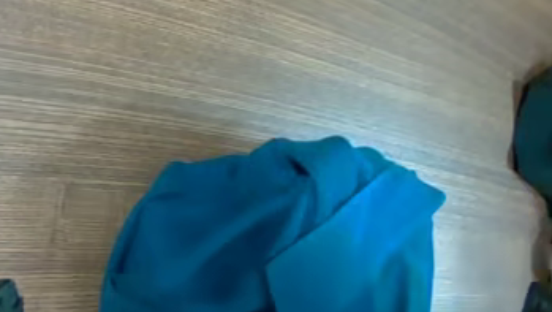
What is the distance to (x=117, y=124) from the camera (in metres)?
0.32

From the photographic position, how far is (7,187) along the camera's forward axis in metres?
0.28

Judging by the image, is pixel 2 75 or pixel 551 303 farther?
pixel 2 75

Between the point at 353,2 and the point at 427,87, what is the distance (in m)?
0.11

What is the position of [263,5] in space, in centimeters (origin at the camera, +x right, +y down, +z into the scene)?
(-0.9, -11.2, 37.5)

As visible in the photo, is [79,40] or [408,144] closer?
[79,40]

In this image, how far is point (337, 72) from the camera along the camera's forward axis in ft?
1.36

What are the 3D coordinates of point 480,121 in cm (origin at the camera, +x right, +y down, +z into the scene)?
(20.8, -3.6, 52.0)

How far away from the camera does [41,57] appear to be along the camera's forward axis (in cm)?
29.1

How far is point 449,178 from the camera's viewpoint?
0.49 metres

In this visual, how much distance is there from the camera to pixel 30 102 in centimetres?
28.7

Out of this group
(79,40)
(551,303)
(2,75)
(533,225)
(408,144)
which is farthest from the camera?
(533,225)

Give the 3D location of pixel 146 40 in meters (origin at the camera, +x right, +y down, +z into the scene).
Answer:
(-0.083, -0.074, 0.326)

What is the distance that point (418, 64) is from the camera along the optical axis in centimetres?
47.0

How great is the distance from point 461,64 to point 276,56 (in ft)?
0.73

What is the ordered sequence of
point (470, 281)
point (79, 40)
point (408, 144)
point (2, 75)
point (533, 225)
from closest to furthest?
point (2, 75), point (79, 40), point (408, 144), point (470, 281), point (533, 225)

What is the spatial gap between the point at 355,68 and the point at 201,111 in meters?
0.15

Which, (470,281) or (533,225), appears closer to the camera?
(470,281)

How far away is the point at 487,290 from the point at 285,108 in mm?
299

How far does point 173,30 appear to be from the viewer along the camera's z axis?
13.21 inches

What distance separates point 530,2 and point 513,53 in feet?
0.25

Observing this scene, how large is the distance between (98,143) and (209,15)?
11.6cm

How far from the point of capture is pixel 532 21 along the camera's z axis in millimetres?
581
